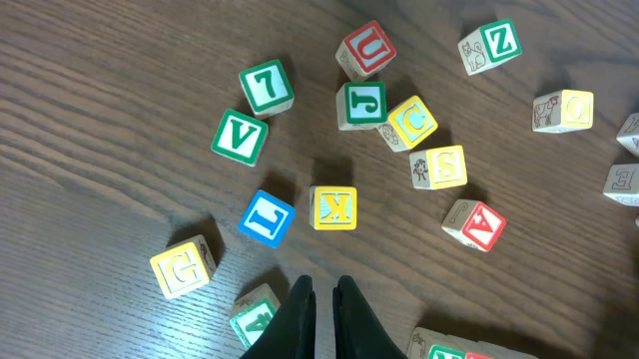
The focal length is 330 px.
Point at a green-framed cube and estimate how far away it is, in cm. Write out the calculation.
Location: (243, 131)
Endpoints: (217, 128), (262, 146)
Size in pixels = √((262 − 217)² + (146 − 128)²) = 48 px
Actual size ≈ 3.1 cm
Distance = focal length × actual size ÷ size in pixels = 330 × 3.1 ÷ 48 = 21.3 cm
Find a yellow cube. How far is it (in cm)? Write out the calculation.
Location: (333, 199)
Endpoints: (311, 208), (356, 208)
Size in pixels = 356 − 311 = 45 px
Actual size ≈ 3.2 cm
Distance = focal length × actual size ÷ size in pixels = 330 × 3.2 ÷ 45 = 23.5 cm
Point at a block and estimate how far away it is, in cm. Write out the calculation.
Location: (366, 53)
Endpoints: (342, 67), (386, 37)
Size in pixels = √((386 − 342)² + (67 − 37)²) = 53 px
Actual size ≈ 3.9 cm
Distance = focal length × actual size ÷ size in pixels = 330 × 3.9 ÷ 53 = 24.3 cm
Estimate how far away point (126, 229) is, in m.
0.23
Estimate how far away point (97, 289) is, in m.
0.23
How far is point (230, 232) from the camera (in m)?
0.24
